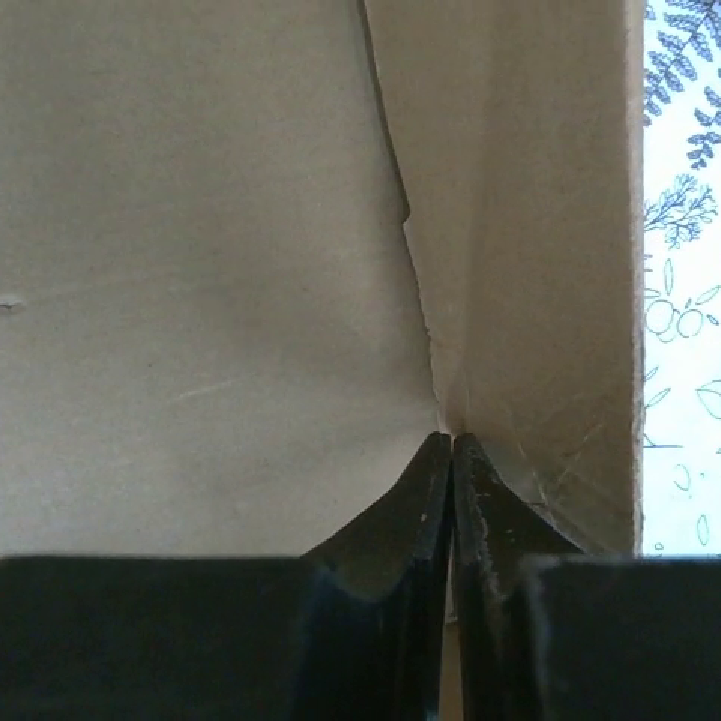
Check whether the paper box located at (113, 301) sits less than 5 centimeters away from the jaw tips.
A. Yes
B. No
B. No

